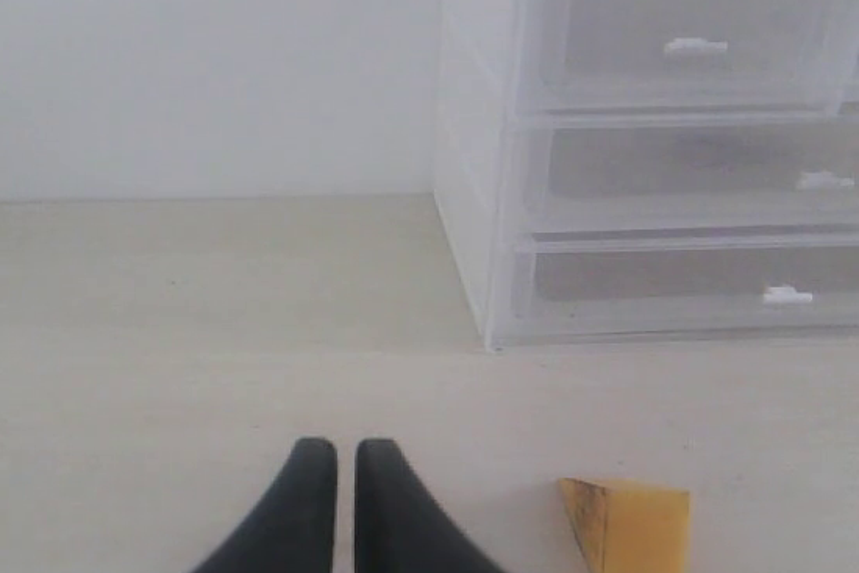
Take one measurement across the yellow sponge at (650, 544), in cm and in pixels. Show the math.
Physical size ≈ 4.8 cm
Endpoints: (577, 541), (690, 546)
Size in pixels = √((690 − 577)² + (546 − 541)²) = 113 px
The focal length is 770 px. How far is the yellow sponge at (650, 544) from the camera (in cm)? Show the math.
Depth = focal length × physical size ÷ size in pixels = 770 × 4.8 ÷ 113 = 32.7 cm
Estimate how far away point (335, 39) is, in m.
0.595
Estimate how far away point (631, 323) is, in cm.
48.3
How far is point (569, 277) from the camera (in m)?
0.466
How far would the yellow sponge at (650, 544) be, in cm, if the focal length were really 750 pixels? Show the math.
Depth = focal length × physical size ÷ size in pixels = 750 × 4.8 ÷ 113 = 31.9 cm
